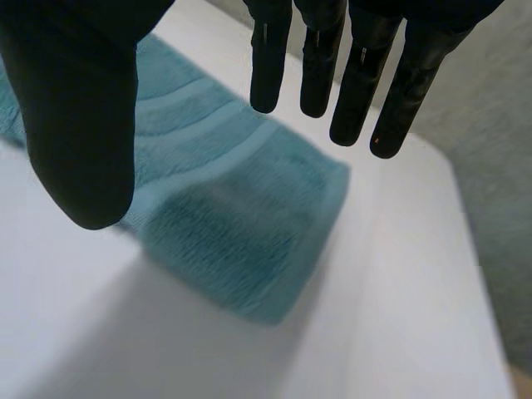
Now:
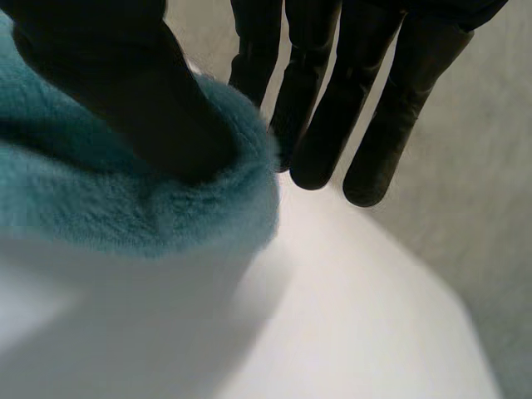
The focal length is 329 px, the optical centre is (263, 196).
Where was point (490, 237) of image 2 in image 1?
[468, 88]
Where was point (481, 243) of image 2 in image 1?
[460, 95]
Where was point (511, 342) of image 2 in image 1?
[495, 187]
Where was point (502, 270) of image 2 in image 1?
[482, 119]
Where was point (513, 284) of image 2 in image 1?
[493, 131]
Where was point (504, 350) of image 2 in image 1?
[489, 195]
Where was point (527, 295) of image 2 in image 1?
[507, 139]
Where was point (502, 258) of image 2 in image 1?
[482, 107]
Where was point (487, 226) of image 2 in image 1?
[465, 77]
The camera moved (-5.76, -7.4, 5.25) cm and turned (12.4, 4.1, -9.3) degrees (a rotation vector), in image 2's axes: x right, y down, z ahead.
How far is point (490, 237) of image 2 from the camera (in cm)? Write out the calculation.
In image 1: (468, 88)
Lens distortion: small
Without the rotation = (468, 88) rotated by (-12.4, -4.1, 9.3) degrees = (438, 195)
Shift in x = 438 - 490 = -52 px
Pixels from centre = 438 - 263 = 175 px
Depth = (focal length × move right - pixels from centre × move ahead) / shift = (329 × (-5.76) - 175 × 5.25) / (-52) = (-1895.04 - 918.75) / (-52) = -2813.79 / (-52) = 54.1 cm
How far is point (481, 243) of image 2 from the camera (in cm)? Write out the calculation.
In image 1: (460, 95)
Lens distortion: small
Without the rotation = (460, 95) rotated by (-12.4, -4.1, 9.3) degrees = (431, 200)
Shift in x = 431 - 481 = -50 px
Pixels from centre = 431 - 263 = 168 px
Depth = (focal length × move right - pixels from centre × move ahead) / shift = (329 × (-5.76) - 168 × 5.25) / (-50) = (-1895.04 - 882) / (-50) = -2777.04 / (-50) = 55.5 cm
